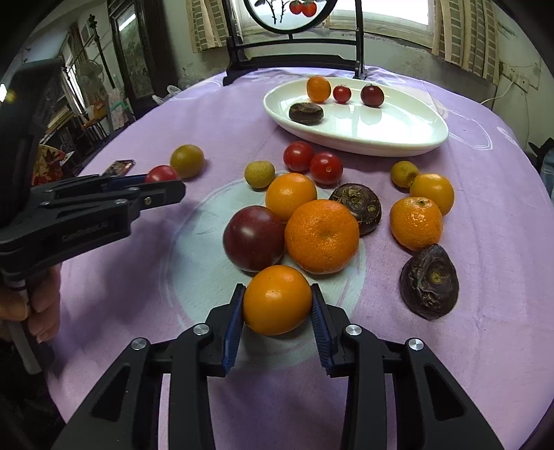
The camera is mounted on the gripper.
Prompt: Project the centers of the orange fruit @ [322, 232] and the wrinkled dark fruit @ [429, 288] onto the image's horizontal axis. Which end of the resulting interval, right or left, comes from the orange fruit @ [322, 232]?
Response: left

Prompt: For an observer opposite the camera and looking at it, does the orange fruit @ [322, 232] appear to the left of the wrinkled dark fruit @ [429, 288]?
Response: no

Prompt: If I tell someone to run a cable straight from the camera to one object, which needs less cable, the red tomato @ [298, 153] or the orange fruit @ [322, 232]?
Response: the orange fruit

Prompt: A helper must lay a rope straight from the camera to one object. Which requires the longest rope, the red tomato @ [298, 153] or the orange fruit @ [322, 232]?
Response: the red tomato

